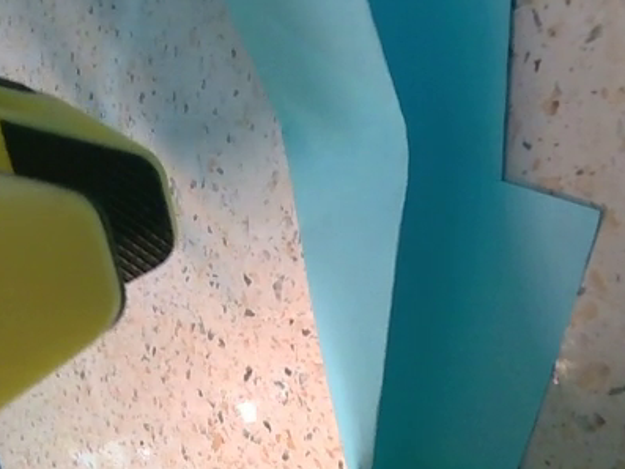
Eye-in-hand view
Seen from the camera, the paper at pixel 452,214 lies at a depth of 9.6 centimetres.
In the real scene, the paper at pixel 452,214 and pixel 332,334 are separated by 3.6 centimetres, point to point.
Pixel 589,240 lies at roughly 8.0 centimetres from the camera.
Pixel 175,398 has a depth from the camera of 17.0 centimetres.
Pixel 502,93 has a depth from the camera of 9.0 centimetres.
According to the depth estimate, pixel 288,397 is 13.1 centimetres from the camera.
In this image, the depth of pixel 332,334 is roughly 11.9 centimetres.
